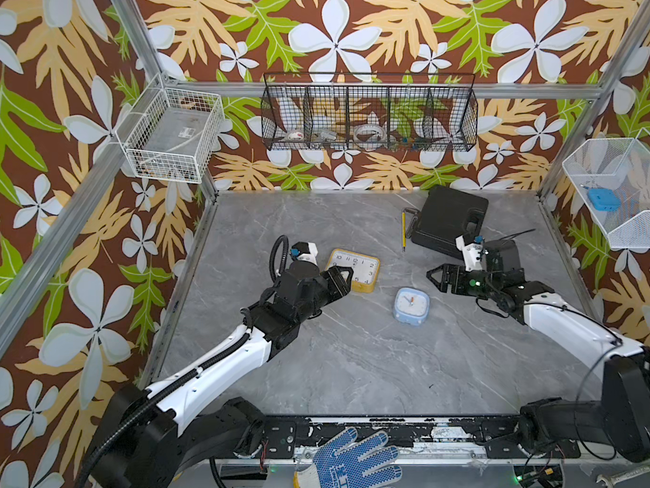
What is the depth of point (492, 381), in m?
0.840
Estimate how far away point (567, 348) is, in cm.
54.1
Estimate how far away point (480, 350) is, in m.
0.885
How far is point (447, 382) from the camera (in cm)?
83.9
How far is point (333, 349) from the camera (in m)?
0.884
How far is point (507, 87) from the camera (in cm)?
96.0
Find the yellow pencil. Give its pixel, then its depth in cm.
(404, 219), 115.0 cm
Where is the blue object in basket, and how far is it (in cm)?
(606, 200), 84.5 cm
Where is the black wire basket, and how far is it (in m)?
(411, 112), 0.982 m
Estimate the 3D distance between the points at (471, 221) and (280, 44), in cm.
74.5
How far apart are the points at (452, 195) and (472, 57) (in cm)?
42.7
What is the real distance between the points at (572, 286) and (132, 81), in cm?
129.3
